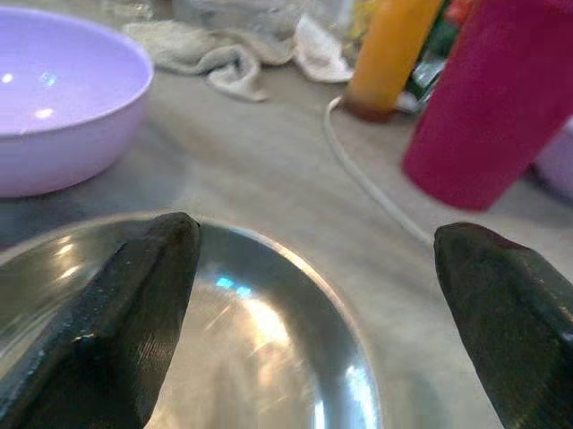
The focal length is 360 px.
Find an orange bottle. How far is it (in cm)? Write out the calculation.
Pixel: (400, 24)
Edge pixels: (363, 43), (414, 64)
Span in pixels = sqrt((414 - 363)^2 + (64 - 43)^2) = 55 px
True span: about 5.0 cm
Depth = focal length * true span / span in pixels = 360 * 5.0 / 55 = 32.7 cm
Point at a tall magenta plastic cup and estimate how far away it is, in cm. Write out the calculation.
Pixel: (502, 98)
Edge pixels: (444, 71), (562, 126)
Span in pixels = sqrt((562 - 444)^2 + (126 - 71)^2) = 130 px
True span: about 8.3 cm
Depth = focal length * true span / span in pixels = 360 * 8.3 / 130 = 23.0 cm
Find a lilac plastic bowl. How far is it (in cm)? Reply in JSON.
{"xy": [76, 78], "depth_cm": 24.2}
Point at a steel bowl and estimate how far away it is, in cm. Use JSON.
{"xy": [273, 350], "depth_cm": 15.4}
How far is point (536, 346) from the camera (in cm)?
6.0
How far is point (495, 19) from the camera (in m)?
0.221
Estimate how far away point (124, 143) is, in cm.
19.2
